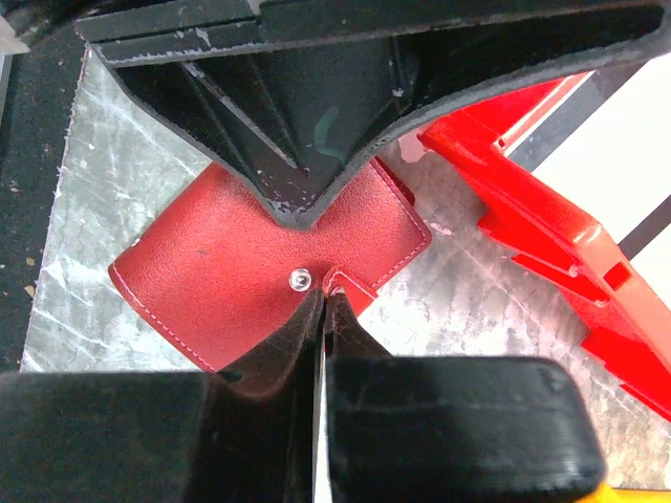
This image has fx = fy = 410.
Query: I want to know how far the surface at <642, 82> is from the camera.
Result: 0.167m
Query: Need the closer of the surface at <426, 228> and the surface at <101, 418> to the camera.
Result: the surface at <101, 418>
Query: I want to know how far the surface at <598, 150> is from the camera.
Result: 0.171m
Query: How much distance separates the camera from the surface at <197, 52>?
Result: 0.071m
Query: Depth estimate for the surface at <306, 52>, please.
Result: 0.082m
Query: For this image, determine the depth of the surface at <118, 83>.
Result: 0.087m
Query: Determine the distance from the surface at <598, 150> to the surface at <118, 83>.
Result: 0.176m
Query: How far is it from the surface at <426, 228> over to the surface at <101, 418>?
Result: 0.144m
